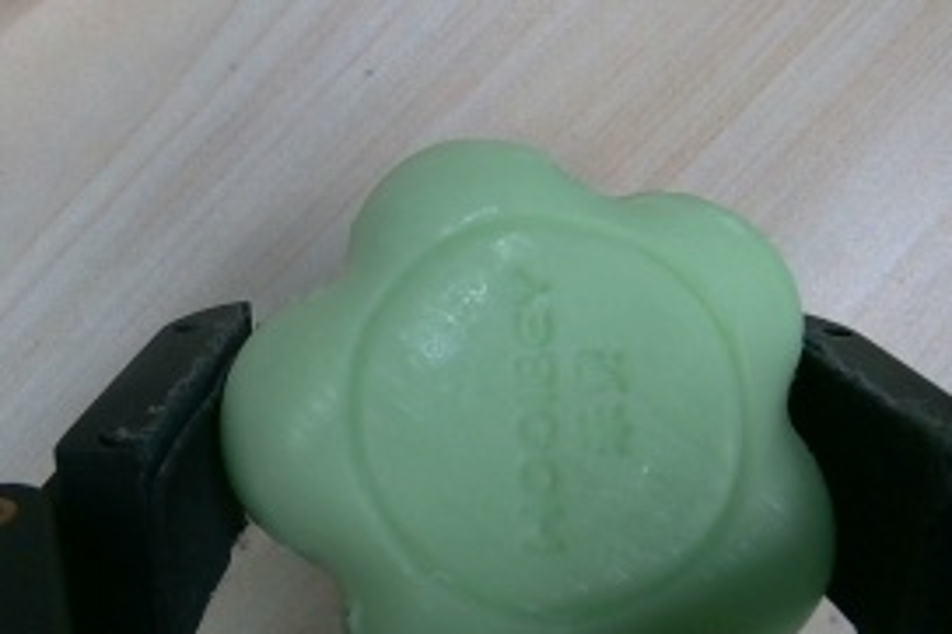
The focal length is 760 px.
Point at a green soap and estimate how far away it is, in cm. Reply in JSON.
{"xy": [512, 443], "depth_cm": 7.0}
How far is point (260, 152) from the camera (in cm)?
14.1
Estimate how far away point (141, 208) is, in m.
0.14
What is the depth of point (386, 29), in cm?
14.4
